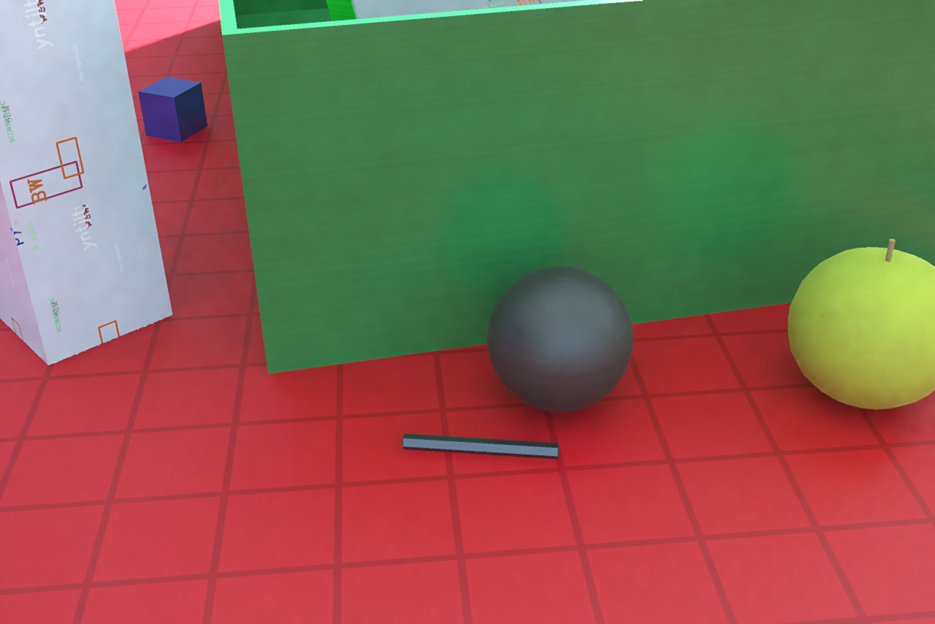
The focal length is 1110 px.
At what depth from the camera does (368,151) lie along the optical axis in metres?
0.498

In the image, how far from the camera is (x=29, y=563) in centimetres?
43.9

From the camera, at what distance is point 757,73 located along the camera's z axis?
0.520 metres

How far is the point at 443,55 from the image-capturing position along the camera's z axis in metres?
0.482

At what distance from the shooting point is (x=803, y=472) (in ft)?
1.566

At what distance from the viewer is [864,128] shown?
0.548 meters

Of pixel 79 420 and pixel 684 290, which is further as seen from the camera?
pixel 684 290

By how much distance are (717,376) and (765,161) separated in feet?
0.356

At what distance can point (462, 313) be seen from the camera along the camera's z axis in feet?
1.816

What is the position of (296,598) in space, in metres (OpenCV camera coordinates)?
(-0.065, 0.108, 0.420)

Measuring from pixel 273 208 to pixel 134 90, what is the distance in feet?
1.444

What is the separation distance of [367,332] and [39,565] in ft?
0.608

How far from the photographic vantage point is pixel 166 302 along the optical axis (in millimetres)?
588

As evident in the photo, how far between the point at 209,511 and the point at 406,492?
0.082m

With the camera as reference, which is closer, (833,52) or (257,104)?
(257,104)

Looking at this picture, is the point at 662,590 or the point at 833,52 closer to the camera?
the point at 662,590

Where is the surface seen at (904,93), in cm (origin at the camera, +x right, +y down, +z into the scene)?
(21.4, -10.7, 54.3)
